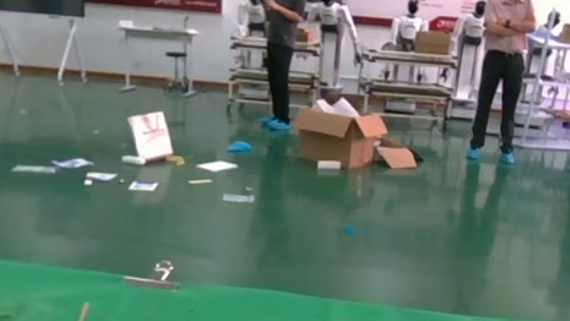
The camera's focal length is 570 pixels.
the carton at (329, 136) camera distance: 425.5 cm.
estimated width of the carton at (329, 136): 34.4 cm.
